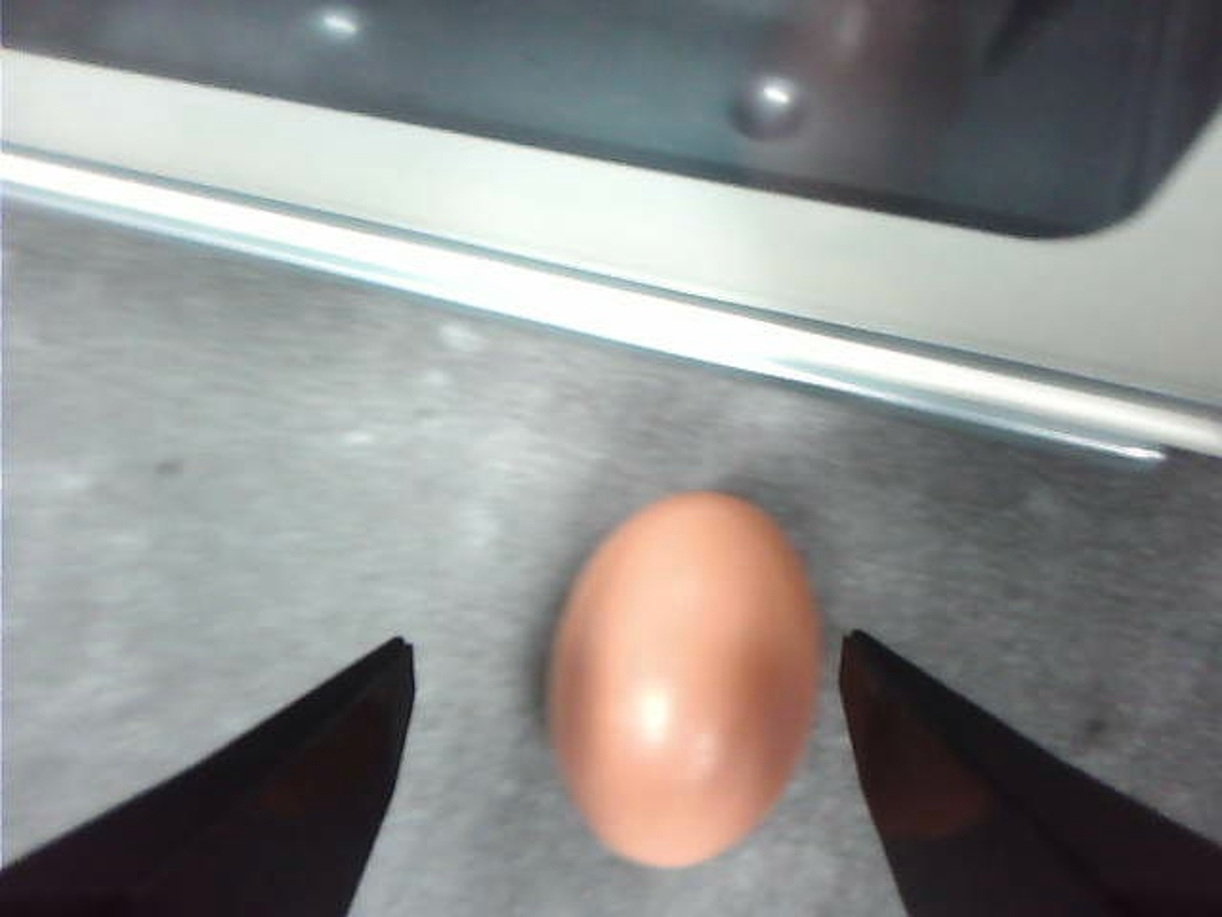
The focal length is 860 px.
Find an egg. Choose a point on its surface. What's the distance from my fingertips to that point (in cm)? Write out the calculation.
Where the fingertips would meet: pixel (633, 662), depth ≈ 12.3 cm
Egg: pixel (684, 669), depth ≈ 13.1 cm
Forward = object depth − fingertip depth = 13.1 − 12.3 = 0.8 cm
Right of the fingertips ≈ 0.8 cm
Down from the fingertips ≈ 0.3 cm
Straight-line distance = √(forward² + right² + down²) = √(0.8² + 0.8² + 0.3²) = 1.2 cm
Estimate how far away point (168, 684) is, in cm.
17.5
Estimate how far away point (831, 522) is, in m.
0.17
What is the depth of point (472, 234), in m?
0.16
